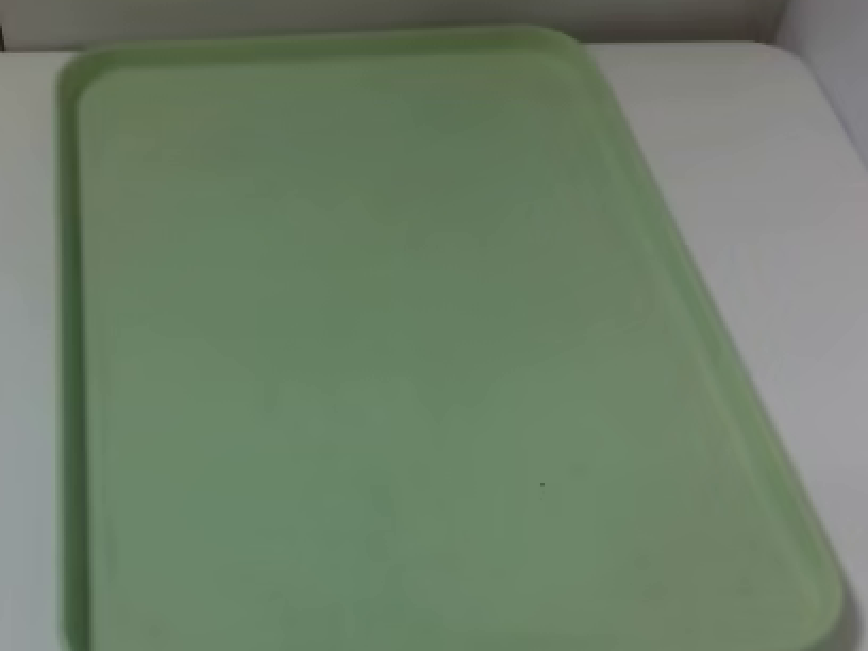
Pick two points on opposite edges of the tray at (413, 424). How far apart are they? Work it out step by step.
Actual span ≈ 26.7 cm
Edges: (65, 385), (728, 341)
Apparent span = √((728 − 65)² + (385 − 341)²) = 664 px
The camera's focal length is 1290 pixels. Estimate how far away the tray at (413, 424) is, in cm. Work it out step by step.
Distance = focal length × actual span / apparent span = 1290 × 26.7 / 664 = 51.9 cm
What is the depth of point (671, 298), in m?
0.547
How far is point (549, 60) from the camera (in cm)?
64.7
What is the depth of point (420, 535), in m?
0.468
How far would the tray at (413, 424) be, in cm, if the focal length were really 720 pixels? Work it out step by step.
Distance = focal length × actual span / apparent span = 720 × 26.7 / 664 = 29.0 cm
